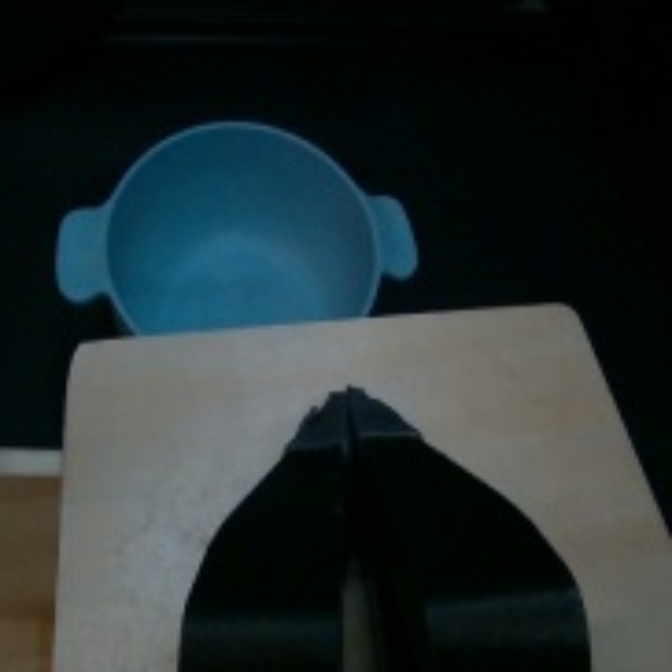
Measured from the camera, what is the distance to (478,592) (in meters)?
0.073

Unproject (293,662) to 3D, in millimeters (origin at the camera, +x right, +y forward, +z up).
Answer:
(-5, 69, -30)

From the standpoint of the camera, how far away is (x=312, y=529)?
8.9cm

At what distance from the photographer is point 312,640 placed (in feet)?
0.228

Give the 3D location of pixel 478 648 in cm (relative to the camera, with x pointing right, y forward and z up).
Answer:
(1.7, 7.0, -2.9)

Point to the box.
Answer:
[179, 574]

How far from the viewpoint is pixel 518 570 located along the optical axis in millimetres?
76

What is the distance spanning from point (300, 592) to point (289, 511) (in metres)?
0.020

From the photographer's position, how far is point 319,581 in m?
0.077

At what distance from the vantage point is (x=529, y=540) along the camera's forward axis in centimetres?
8.2

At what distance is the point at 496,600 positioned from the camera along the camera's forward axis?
2.85 inches

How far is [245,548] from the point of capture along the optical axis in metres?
0.084
